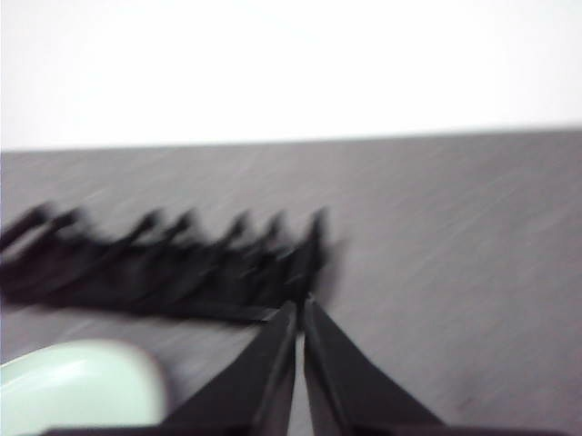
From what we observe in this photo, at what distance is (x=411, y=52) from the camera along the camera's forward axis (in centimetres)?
69.7

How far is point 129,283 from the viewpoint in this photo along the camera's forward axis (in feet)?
1.564

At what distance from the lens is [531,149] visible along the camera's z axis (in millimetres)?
690

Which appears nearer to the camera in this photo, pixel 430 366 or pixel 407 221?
pixel 430 366

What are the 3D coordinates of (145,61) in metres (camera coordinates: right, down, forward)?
(-0.294, -0.299, 0.792)

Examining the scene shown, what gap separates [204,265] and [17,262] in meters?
0.215

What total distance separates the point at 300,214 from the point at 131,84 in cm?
47.7

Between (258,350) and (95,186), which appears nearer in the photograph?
(258,350)

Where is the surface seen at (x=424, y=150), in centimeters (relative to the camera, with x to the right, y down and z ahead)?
(22.4, -11.8, 73.1)

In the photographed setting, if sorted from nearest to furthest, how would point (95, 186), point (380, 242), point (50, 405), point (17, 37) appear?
point (50, 405), point (380, 242), point (95, 186), point (17, 37)

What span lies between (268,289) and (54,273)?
28.2cm

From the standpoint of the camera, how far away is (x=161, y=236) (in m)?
0.521

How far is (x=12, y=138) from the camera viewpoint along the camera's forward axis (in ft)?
3.099

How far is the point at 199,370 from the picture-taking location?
407 mm

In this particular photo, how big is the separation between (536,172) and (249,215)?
17.47 inches

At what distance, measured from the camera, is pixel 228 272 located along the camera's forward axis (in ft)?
1.641

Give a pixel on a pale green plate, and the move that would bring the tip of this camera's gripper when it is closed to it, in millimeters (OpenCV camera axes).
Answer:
(78, 386), offset (-209, 132, 268)

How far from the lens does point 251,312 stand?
43.3 cm
